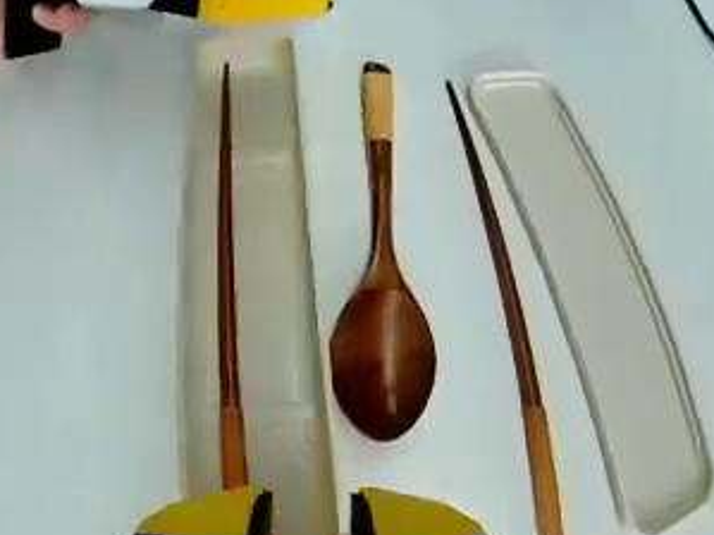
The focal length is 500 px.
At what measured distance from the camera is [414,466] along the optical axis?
0.17m

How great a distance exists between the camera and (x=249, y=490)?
9.8 cm

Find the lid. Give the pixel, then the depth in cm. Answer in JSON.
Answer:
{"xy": [588, 314], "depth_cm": 20.4}

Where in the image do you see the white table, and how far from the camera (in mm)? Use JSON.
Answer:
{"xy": [34, 314], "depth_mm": 183}

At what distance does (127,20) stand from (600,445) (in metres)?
0.34

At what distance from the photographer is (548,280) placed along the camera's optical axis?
0.21 m

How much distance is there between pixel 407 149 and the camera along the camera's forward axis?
231 millimetres

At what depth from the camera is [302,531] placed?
15.9 centimetres

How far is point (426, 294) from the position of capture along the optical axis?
20.2 centimetres

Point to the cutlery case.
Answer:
(273, 517)

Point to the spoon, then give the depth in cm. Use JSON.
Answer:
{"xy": [383, 337], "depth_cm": 17.7}

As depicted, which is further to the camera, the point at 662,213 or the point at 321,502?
the point at 662,213

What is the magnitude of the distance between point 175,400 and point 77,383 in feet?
0.14

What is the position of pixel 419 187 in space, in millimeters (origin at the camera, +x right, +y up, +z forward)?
(28, 36, 223)

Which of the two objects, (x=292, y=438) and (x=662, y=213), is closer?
(x=292, y=438)

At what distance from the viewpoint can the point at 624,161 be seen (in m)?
0.24

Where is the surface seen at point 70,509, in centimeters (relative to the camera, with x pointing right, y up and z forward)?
(-10.7, -9.4, 15.3)

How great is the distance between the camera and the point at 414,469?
174mm

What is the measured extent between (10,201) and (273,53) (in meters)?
0.16

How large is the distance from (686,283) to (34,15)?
34.3cm

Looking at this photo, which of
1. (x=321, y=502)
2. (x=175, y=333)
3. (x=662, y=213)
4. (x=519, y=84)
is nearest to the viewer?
(x=321, y=502)
